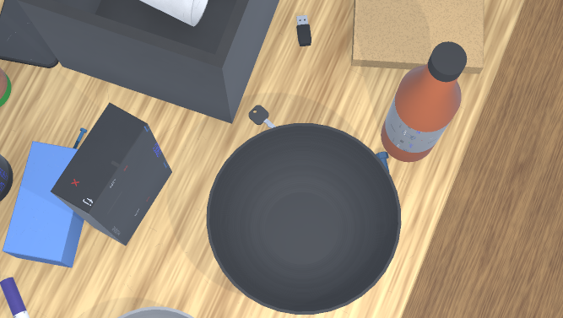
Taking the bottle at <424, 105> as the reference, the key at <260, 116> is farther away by 164 millimeters.
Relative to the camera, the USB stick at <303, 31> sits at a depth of 942 millimeters.
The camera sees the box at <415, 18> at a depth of 934 millimeters.
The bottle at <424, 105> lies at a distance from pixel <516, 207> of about 847 millimeters.
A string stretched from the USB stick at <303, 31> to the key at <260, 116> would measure 109 millimeters.
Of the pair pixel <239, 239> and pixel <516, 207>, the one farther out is pixel <516, 207>.
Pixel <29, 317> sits 862 millimeters from the camera.
